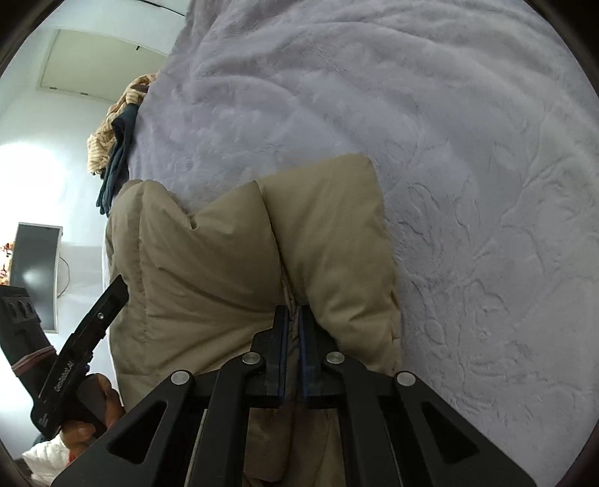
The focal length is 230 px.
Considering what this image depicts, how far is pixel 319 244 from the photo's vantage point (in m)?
0.098

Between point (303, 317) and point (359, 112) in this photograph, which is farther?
point (359, 112)

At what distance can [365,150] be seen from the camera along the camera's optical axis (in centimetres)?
13.8

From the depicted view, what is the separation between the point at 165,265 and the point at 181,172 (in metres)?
0.241

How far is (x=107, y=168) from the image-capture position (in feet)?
1.831

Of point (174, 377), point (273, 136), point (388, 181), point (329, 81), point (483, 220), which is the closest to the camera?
point (174, 377)

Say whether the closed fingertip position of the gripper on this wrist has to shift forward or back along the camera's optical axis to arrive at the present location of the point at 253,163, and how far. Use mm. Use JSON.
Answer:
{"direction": "forward", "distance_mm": 77}

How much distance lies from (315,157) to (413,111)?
0.270 ft

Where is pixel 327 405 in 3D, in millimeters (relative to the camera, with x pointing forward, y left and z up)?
(64, -11, -51)

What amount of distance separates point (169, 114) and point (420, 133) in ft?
1.743

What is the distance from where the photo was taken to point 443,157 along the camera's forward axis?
0.104m

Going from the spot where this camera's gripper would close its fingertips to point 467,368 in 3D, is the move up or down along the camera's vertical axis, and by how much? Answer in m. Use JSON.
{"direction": "down", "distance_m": 0.026}

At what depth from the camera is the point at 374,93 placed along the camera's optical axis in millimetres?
131

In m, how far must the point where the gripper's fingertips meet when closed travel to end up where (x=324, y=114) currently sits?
0.153

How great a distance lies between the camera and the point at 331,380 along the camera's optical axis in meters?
0.069

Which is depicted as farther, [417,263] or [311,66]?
[311,66]

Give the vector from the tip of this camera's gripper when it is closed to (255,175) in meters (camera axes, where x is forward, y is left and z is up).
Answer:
(0.074, 0.038, 0.110)

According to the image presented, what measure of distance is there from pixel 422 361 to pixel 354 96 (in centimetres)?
18.7

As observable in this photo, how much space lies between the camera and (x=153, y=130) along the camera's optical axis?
0.438 m

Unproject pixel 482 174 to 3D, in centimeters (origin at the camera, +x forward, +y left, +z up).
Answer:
(8.9, -10.4, 4.4)

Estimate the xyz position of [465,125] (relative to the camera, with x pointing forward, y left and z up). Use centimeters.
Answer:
(9.1, -10.1, 7.6)

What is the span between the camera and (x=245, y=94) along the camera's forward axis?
0.219 m

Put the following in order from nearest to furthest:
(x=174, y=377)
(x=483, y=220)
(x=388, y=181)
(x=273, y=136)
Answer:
(x=174, y=377) → (x=483, y=220) → (x=388, y=181) → (x=273, y=136)

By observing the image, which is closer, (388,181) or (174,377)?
(174,377)

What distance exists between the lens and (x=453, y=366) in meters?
0.092

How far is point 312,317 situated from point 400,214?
0.250 ft

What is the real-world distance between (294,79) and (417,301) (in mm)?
219
